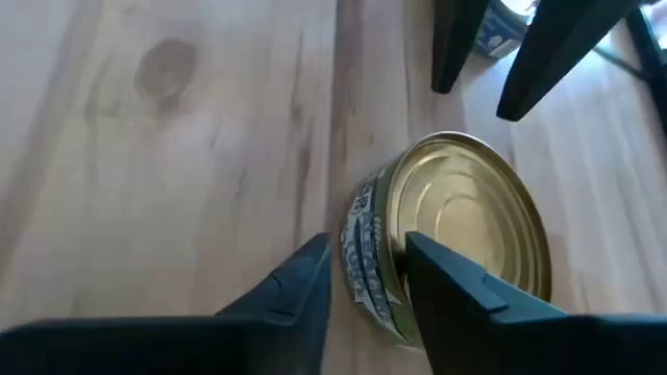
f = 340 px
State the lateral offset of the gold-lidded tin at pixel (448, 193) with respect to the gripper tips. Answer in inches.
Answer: 1.0 in right.
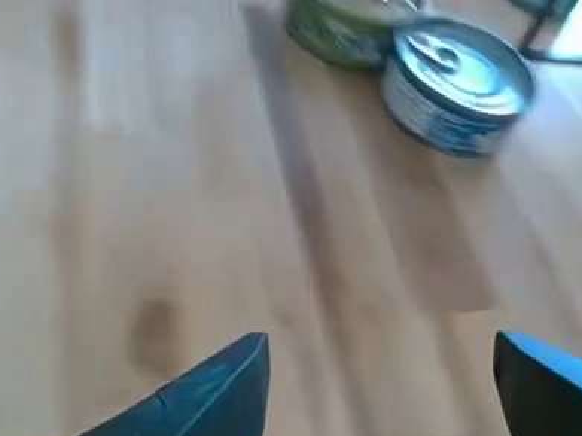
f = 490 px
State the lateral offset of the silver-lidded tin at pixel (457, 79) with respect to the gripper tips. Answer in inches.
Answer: 2.0 in right.
